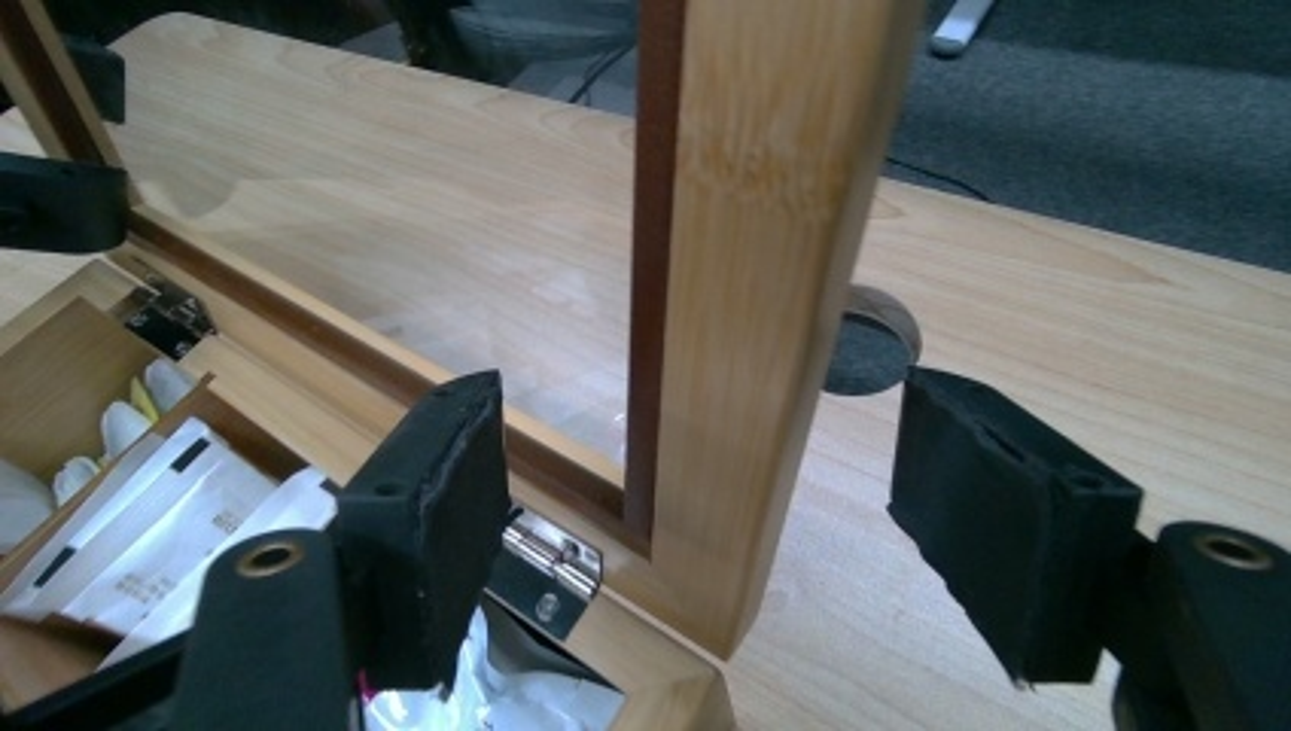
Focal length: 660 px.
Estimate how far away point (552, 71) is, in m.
1.545
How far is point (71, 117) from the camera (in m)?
0.202
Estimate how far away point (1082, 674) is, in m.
0.071
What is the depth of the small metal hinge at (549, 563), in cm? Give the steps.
True size ≈ 1.9 cm
Edges: (518, 613), (569, 533)
Apparent size = sqrt((569 - 518)^2 + (613 - 533)^2) = 95 px
Depth = focal length * true size / apparent size = 660 * 1.9 / 95 = 13.2 cm
